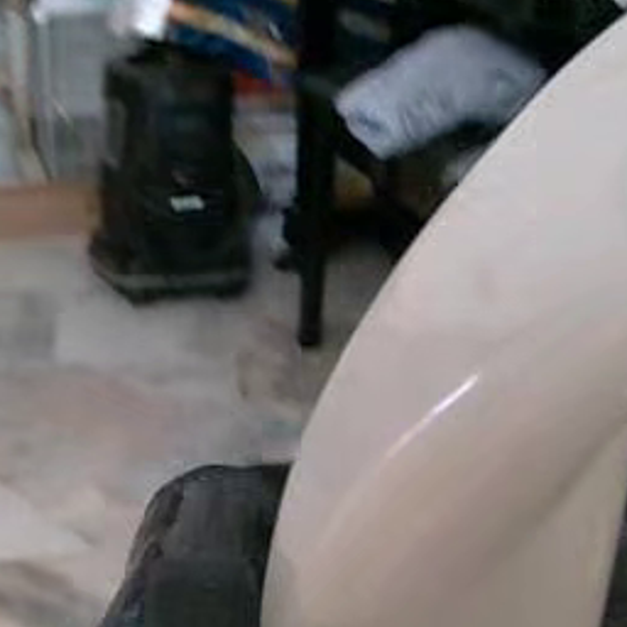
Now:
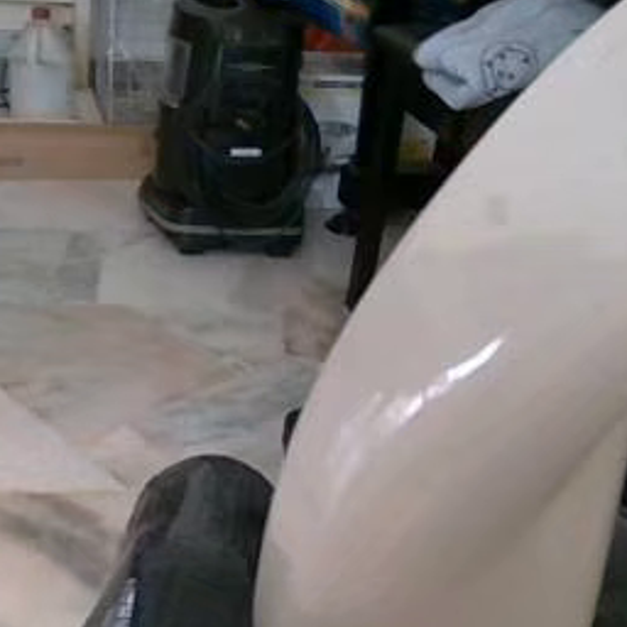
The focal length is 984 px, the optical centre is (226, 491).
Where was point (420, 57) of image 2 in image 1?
[341, 106]
